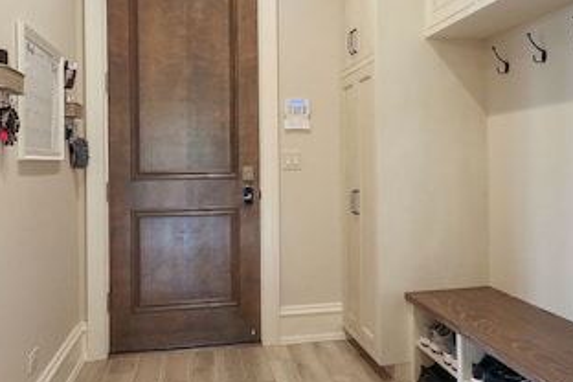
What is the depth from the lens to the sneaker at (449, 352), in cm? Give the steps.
Edge pixels: (451, 332), (456, 372)
True span across the view: about 18.3 cm
Span in pixels = sqrt((456 - 451)^2 + (372 - 332)^2) = 40 px
Focal length: about 560 px
Distance from the camera = focal length * true span / span in pixels = 560 * 18.3 / 40 = 256.2 cm
